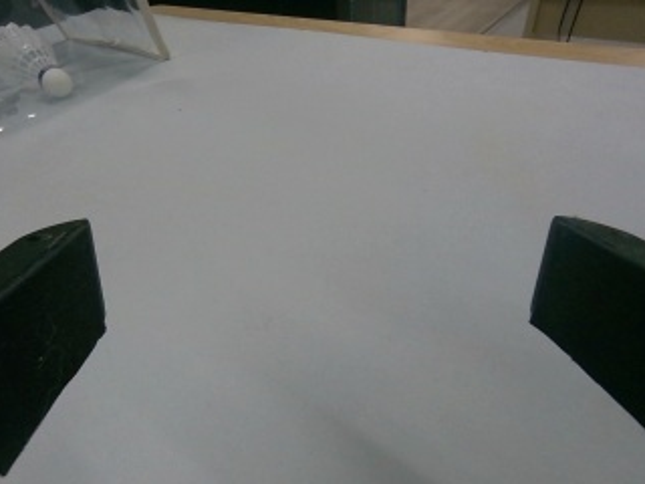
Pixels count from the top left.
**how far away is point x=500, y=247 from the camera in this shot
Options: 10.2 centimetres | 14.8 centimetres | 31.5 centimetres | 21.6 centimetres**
21.6 centimetres

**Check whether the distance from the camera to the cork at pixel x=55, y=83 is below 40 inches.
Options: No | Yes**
Yes

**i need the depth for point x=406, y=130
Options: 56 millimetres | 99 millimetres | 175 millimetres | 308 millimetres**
308 millimetres

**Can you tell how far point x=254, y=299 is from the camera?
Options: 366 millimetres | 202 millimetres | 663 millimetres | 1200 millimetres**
202 millimetres

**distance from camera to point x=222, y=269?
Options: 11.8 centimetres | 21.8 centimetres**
21.8 centimetres

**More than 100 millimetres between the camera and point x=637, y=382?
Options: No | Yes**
No

